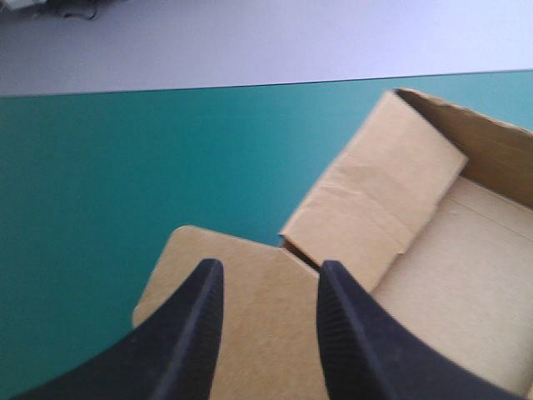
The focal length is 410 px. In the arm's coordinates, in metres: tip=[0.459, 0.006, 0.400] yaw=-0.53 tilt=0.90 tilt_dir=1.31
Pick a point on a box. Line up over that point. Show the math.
Box: at (461, 196)
Where the gripper would land: (370, 370)
Offset right in the picture: about 0.113 m
Offset up in the picture: about 0.166 m
Picture right, in the arm's axes = (cos(yaw), sin(yaw)) = (cos(-0.53), sin(-0.53)) = (0.863, -0.506)
Picture up, in the arm's axes = (-sin(yaw), cos(yaw)) = (0.506, 0.863)
Move = offset right * picture right + offset up * picture up = 0.113 * (0.863, -0.506) + 0.166 * (0.506, 0.863) = (0.182, 0.086) m
Target = tip + move = (0.459, 0.006) + (0.182, 0.086) = (0.641, 0.092) m
Distance to move = sqrt(0.182^2 + 0.086^2) = 0.201 m
Lined up to begin with (within 0.02 m)? 0.201 >= 0.02, so no
